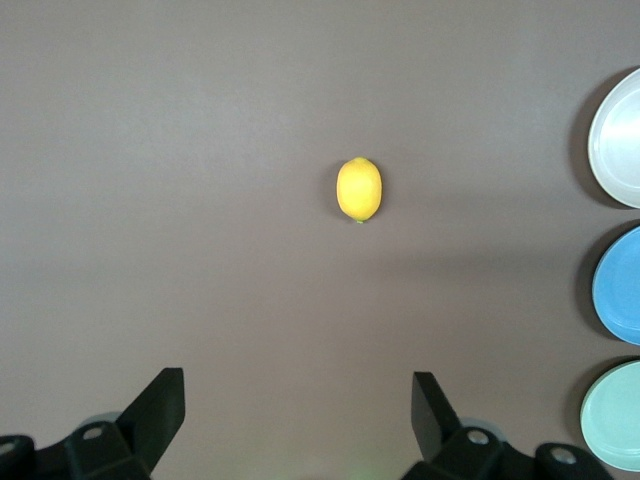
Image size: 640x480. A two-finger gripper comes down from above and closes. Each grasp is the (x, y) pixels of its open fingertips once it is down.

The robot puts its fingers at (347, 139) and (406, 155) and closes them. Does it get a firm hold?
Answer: No

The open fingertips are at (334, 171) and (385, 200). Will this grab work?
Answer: Yes

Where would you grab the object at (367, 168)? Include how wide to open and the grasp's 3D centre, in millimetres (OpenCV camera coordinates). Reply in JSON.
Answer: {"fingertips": [[330, 189], [387, 189]], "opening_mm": 81, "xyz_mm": [51, -78, 552]}

